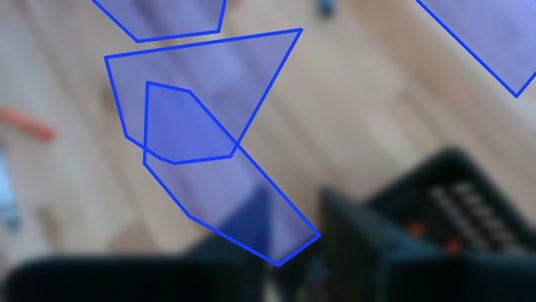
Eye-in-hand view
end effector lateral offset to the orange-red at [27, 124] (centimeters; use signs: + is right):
-23
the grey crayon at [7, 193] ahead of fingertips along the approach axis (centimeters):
11
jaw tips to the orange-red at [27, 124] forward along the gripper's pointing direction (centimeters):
14
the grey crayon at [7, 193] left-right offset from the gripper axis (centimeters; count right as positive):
-25
